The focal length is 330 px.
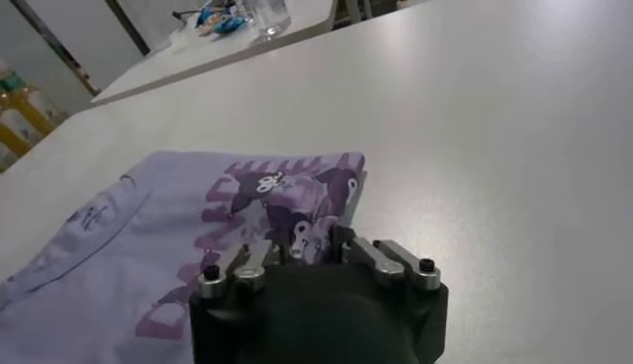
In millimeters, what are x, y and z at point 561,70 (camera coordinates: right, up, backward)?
(204, 97, -275)

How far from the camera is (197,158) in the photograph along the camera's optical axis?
0.35 meters

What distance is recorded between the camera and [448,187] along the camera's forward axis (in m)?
0.23

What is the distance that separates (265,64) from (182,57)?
0.34 meters

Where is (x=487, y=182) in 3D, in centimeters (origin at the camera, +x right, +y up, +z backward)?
(11.2, 0.2, -21.9)

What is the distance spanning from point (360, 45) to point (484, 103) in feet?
0.74

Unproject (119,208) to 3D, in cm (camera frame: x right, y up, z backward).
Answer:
(-20.2, -2.3, -32.8)

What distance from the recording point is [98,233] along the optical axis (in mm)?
312

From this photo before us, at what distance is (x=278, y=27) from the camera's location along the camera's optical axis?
2.062 ft

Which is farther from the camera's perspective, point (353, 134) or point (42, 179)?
point (42, 179)

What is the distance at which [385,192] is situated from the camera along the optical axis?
24.5cm

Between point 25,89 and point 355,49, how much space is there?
797 mm

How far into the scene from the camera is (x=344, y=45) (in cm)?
46.8

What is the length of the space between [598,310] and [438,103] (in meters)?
0.20

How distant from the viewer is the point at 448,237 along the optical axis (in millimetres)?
200

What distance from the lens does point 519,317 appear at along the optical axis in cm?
15.7

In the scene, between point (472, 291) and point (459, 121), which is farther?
point (459, 121)

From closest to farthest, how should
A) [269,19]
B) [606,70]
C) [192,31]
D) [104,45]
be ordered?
[606,70]
[269,19]
[192,31]
[104,45]

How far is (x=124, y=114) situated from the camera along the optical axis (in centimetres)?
59.6

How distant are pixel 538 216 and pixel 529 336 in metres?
0.07

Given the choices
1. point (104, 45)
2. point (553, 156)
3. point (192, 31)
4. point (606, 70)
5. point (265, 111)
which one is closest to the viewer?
point (553, 156)

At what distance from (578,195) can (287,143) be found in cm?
24.1

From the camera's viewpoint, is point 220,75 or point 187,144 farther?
point 220,75
